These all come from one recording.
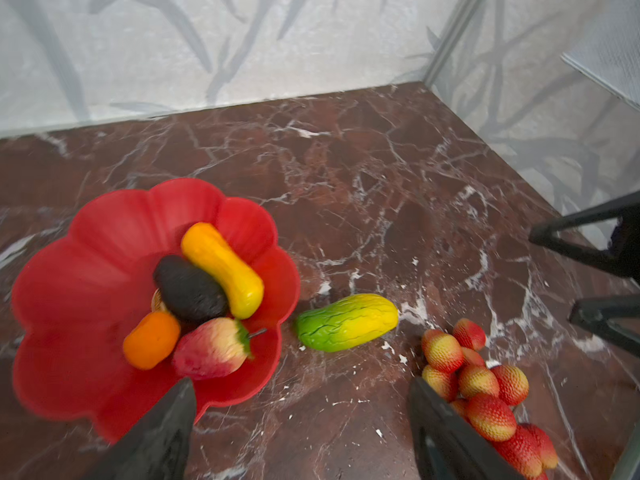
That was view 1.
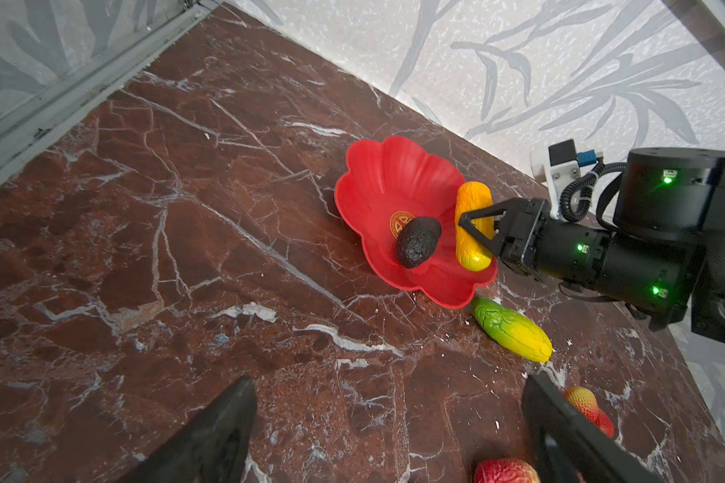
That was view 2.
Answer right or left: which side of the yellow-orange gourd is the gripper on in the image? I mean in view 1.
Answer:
right
